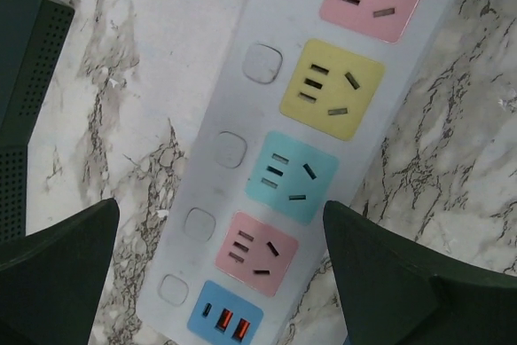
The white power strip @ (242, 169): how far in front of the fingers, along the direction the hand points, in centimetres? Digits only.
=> 2
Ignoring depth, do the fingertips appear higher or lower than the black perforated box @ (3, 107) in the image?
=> lower
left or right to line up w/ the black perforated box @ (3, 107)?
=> left
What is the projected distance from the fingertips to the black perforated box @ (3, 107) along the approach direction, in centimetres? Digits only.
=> 8
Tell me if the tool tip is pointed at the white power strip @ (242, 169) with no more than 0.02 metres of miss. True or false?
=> true
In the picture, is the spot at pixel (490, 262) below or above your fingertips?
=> below
